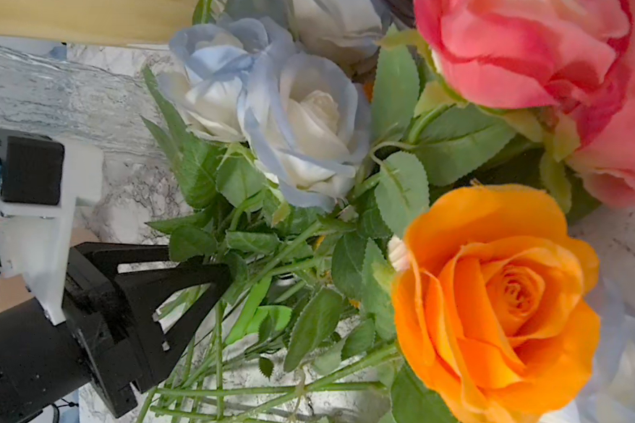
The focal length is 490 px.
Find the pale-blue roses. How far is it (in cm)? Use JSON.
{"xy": [296, 123], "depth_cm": 22.6}
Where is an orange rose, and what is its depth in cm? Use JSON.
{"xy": [497, 304], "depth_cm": 15.7}
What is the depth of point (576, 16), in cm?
15.3
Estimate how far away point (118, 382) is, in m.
0.26
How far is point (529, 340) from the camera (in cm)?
15.8
